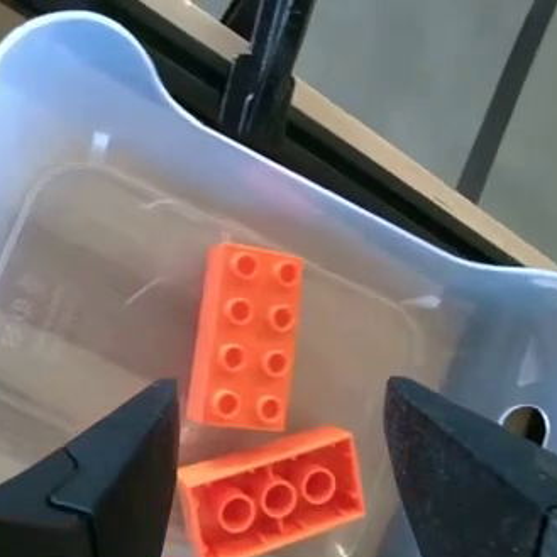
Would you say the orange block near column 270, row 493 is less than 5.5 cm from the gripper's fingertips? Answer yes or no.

No.

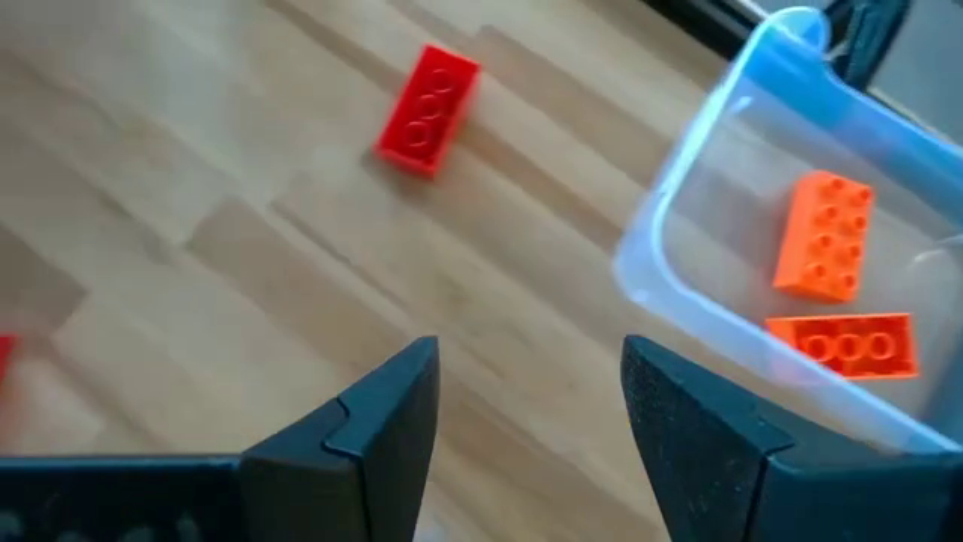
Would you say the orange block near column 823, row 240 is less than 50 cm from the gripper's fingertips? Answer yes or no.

Yes.

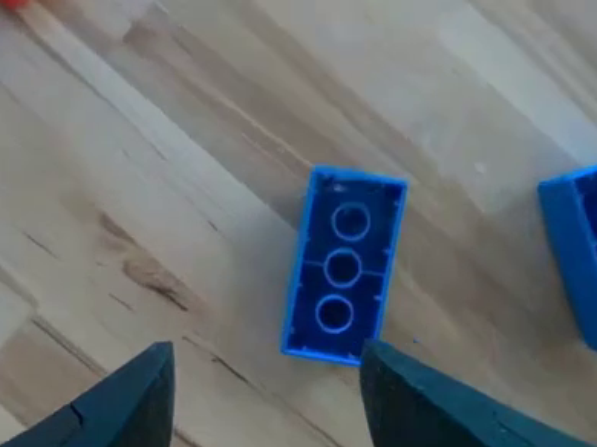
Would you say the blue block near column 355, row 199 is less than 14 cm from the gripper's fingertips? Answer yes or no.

Yes.

